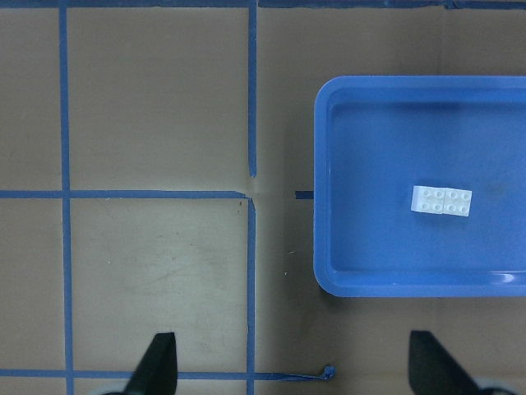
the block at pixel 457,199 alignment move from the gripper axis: 22.4 centimeters to the right, 2.4 centimeters up
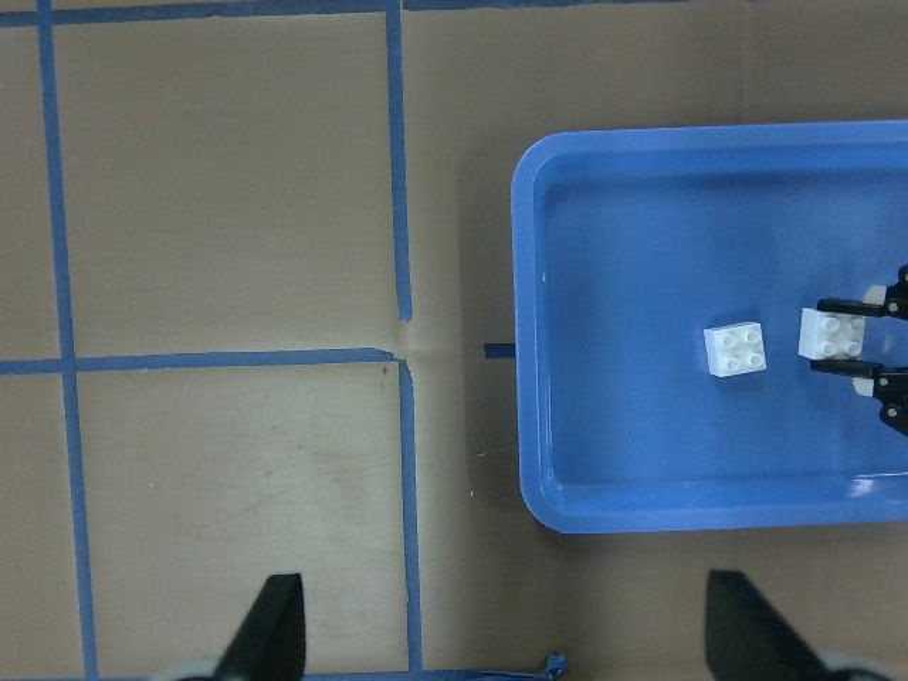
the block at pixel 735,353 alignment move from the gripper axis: 17.6 centimeters to the right, 2.0 centimeters up
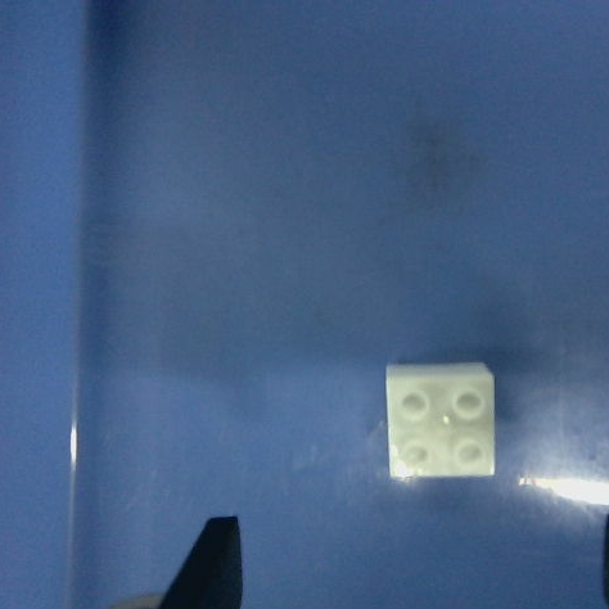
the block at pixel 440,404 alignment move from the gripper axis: 0.9 centimeters to the right, 2.1 centimeters up
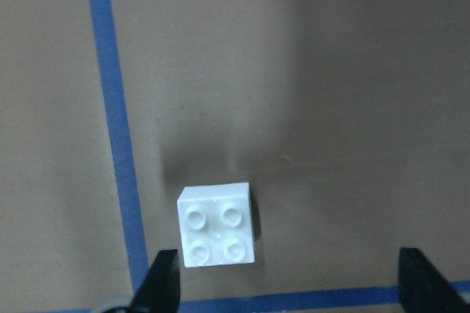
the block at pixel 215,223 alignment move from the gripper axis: 3.3 centimeters to the left, 1.1 centimeters up
